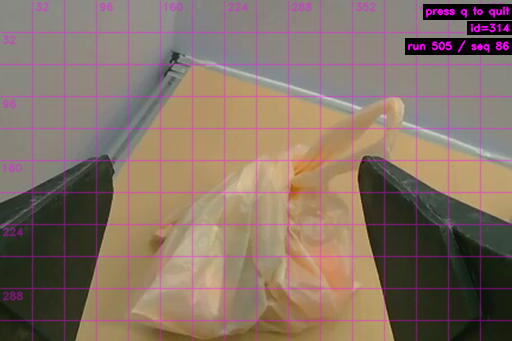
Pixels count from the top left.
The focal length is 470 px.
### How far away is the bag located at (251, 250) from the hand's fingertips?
The gap is 0.302 metres.

